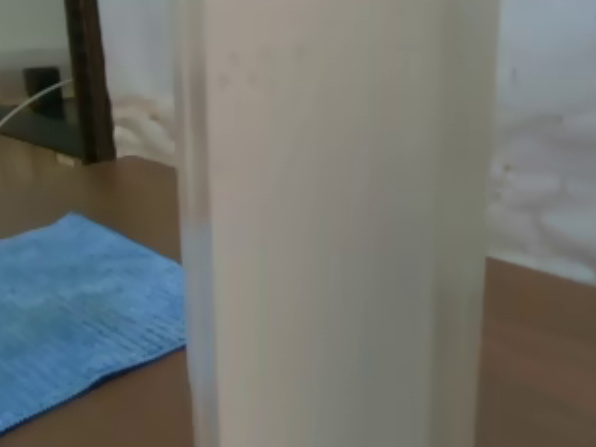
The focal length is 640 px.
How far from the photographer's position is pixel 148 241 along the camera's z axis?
604 mm

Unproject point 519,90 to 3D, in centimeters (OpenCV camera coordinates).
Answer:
(16.9, -10.1, 47.7)

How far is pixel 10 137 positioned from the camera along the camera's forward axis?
53.69 inches

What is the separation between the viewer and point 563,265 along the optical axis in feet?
1.584

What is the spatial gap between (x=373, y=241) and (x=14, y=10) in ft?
5.974

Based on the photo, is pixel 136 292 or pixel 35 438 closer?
pixel 35 438

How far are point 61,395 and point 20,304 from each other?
14.2 centimetres

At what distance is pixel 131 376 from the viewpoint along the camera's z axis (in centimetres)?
39.9

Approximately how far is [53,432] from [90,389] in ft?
0.127

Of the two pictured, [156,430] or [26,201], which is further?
[26,201]

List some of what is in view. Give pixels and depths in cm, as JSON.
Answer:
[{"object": "pipette barrel", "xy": [334, 214], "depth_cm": 5.6}]

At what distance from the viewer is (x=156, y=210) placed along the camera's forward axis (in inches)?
26.80

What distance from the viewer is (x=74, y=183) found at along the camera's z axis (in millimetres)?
800

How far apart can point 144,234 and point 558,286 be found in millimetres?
377

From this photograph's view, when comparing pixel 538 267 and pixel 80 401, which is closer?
pixel 80 401

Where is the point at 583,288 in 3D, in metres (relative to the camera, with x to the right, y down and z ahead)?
(0.214, 0.049, 0.465)

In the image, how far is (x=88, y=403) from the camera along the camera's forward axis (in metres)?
0.374

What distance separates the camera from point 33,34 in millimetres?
1687
